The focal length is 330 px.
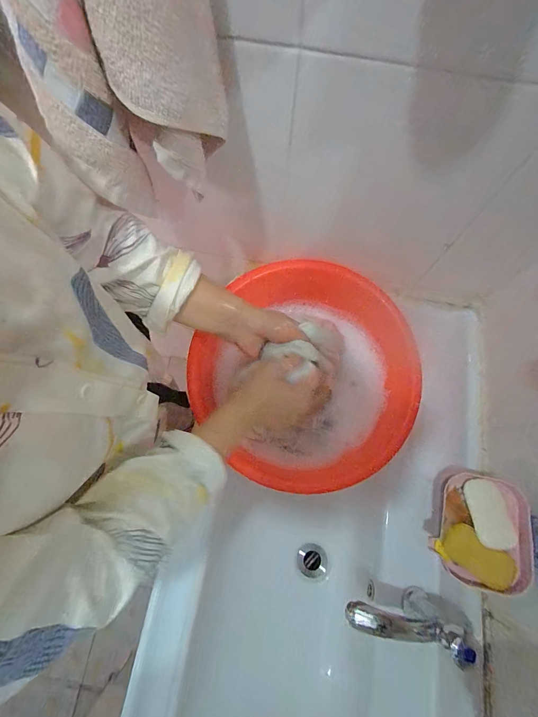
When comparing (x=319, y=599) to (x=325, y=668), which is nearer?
(x=325, y=668)

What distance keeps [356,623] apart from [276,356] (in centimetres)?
35.3

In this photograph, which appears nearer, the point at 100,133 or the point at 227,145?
the point at 100,133

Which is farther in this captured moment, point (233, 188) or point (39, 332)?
point (233, 188)

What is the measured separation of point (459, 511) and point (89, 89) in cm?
57.9

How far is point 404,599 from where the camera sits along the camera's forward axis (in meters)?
0.512

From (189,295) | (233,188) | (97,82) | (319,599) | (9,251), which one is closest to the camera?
(9,251)

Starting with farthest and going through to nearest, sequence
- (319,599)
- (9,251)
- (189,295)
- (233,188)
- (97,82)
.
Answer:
(319,599), (233,188), (189,295), (97,82), (9,251)

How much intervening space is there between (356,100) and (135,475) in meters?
0.433

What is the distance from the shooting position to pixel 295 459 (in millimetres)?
513

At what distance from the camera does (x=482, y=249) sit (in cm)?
49.0

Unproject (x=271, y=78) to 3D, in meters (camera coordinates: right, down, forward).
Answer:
(0.003, -0.274, 0.318)

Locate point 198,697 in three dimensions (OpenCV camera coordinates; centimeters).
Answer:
(-11.5, 55.0, 52.9)

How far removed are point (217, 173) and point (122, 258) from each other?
18.9 centimetres

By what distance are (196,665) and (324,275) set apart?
708 millimetres

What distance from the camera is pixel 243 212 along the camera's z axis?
1.607 feet

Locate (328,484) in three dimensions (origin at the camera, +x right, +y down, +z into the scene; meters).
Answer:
(0.086, 0.185, 0.476)

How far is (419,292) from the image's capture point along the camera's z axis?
60.9 cm

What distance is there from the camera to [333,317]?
0.612 m

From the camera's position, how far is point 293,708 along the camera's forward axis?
524 millimetres

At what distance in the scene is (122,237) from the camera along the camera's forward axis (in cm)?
33.4

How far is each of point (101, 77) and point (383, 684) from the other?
0.837m

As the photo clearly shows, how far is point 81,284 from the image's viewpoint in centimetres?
29.2
